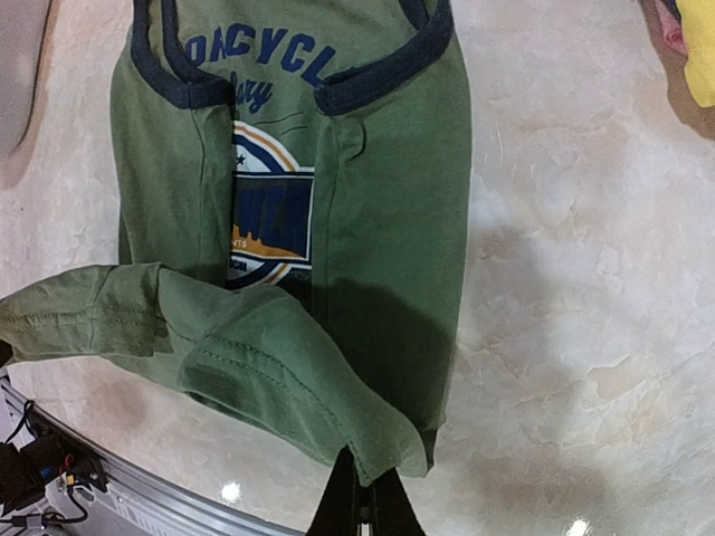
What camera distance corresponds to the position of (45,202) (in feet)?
1.035

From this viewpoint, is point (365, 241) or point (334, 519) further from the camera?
point (365, 241)

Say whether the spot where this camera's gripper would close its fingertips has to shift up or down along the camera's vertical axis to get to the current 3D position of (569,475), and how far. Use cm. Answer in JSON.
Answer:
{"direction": "down", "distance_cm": 9.8}

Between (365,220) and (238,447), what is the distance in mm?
221

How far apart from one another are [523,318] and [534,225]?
0.056m

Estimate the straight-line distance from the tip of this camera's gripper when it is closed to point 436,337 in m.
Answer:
0.135

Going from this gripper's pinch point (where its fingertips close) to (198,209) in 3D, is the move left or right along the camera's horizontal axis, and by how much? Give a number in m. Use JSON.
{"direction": "left", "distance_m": 0.114}

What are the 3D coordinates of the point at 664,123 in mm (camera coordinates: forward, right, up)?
(167, 183, 86)

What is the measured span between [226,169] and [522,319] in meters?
0.210

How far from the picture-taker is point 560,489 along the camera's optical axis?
0.726ft

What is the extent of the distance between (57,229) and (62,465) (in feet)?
1.063

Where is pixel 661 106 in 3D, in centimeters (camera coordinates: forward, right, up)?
(16.5, 18.2, 9.6)

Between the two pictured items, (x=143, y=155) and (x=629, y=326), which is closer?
(x=629, y=326)

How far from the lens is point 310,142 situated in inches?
8.73

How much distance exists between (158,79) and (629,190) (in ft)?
1.061

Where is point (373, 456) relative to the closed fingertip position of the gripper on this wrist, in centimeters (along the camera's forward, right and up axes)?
(-0.7, 0.2, 0.6)

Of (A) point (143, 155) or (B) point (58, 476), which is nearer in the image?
(A) point (143, 155)

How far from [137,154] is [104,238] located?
0.099 metres

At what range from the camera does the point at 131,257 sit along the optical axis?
0.264 meters

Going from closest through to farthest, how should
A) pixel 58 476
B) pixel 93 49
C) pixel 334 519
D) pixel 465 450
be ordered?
pixel 334 519 → pixel 465 450 → pixel 93 49 → pixel 58 476

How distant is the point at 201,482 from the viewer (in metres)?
0.315

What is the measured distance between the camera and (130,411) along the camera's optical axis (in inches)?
12.79

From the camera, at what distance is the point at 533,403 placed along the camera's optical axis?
21.8 centimetres

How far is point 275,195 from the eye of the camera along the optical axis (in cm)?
23.1

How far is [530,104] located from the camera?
0.622 ft

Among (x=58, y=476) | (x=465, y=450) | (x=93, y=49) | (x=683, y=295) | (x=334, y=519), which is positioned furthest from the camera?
(x=58, y=476)

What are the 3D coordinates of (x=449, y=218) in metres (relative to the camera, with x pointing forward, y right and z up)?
(0.206, 0.050, 0.027)
